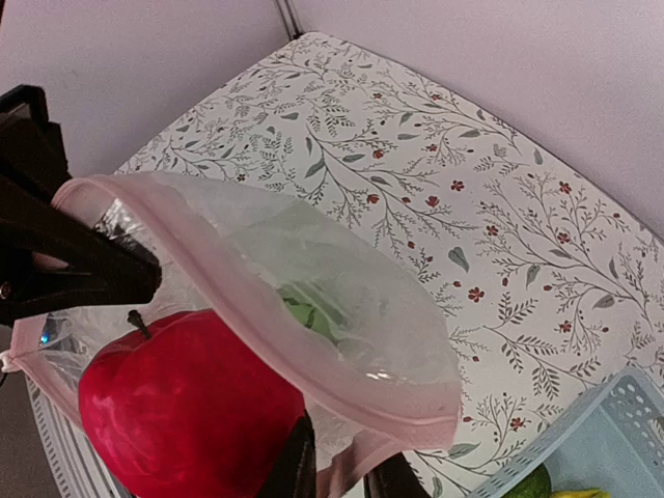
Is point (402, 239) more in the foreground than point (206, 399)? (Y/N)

N

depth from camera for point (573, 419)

0.217 m

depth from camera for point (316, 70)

0.596 m

